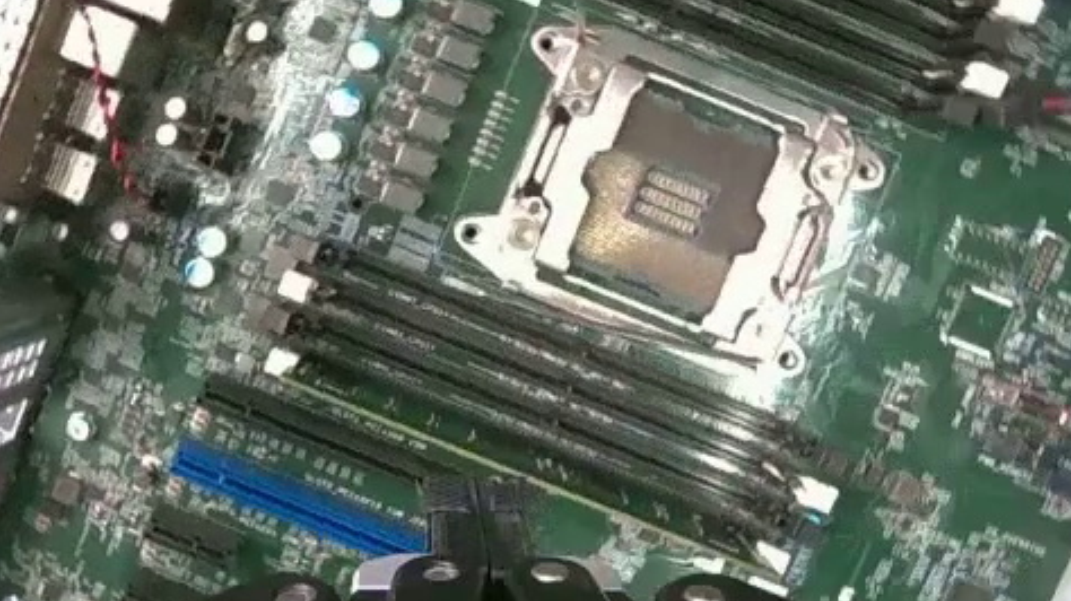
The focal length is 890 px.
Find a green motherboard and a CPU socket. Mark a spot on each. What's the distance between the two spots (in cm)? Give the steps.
Green motherboard: pixel (337, 312), depth ≈ 24.6 cm
CPU socket: pixel (674, 195), depth ≈ 24.4 cm
Offset across the image ≈ 9.8 cm
Depth offset = 24.6 − 24.4 = 0.2 cm
Total distance = √(offset across the image² + depth offset²) = √(9.8² + 0.2²) = 9.8 cm
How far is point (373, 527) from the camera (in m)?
0.242
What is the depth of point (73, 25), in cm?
21.8
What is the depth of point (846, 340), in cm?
24.4
